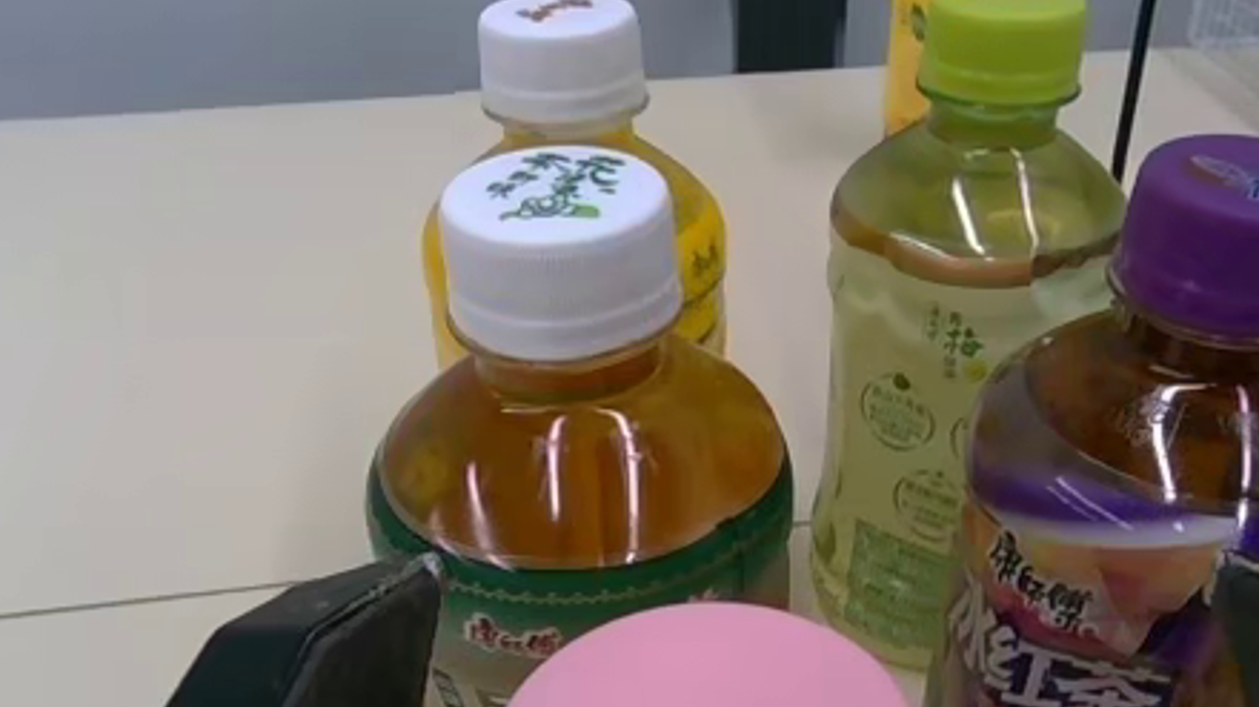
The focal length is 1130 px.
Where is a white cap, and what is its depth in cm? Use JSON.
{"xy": [562, 264], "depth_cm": 14.4}
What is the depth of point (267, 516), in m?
0.340
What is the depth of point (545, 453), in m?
0.163
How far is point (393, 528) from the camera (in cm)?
17.2
